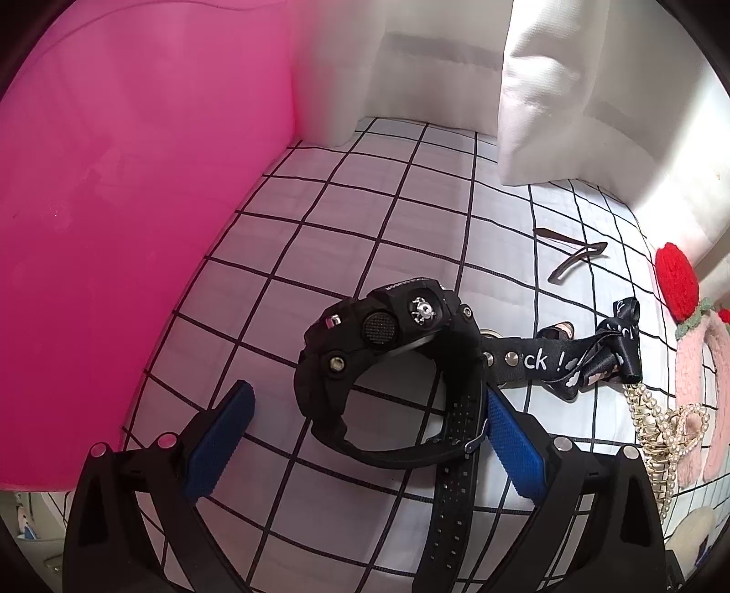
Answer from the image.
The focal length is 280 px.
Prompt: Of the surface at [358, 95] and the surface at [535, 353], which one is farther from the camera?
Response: surface at [358, 95]

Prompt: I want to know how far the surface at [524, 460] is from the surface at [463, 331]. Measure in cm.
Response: 4.8

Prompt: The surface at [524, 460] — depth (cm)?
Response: 6.4

